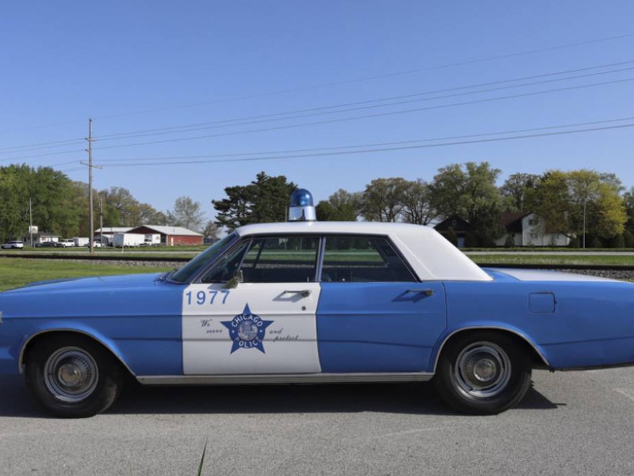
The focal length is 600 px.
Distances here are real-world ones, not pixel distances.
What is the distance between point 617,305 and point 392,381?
69.4 inches

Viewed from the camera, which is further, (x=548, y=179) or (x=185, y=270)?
(x=548, y=179)

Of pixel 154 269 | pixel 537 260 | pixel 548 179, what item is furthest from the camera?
pixel 548 179

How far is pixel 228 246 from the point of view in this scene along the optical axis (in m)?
4.65

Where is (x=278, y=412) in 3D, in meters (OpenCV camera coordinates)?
(-0.30, 1.37, 4.69)

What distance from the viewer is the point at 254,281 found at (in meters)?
4.58

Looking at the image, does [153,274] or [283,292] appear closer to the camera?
[283,292]

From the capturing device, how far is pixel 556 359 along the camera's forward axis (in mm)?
4525

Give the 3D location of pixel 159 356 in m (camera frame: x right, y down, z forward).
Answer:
(-1.16, 0.87, 4.42)

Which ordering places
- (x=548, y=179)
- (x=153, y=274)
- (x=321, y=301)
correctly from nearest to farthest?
(x=321, y=301) < (x=153, y=274) < (x=548, y=179)

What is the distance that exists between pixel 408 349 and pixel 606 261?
2688 cm

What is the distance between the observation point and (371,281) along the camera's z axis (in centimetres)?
460

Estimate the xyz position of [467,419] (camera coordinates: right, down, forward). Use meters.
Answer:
(1.12, 1.35, 4.51)

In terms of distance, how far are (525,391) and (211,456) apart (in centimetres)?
239

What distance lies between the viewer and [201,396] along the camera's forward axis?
519cm

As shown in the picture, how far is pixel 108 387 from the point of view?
4.49 metres

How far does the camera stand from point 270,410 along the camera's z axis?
4.75 meters

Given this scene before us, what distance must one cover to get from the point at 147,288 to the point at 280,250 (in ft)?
3.45

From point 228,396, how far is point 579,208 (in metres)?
67.4

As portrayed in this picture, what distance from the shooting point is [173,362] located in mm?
4424

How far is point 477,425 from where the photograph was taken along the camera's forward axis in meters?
4.36

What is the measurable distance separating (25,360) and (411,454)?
2947 mm
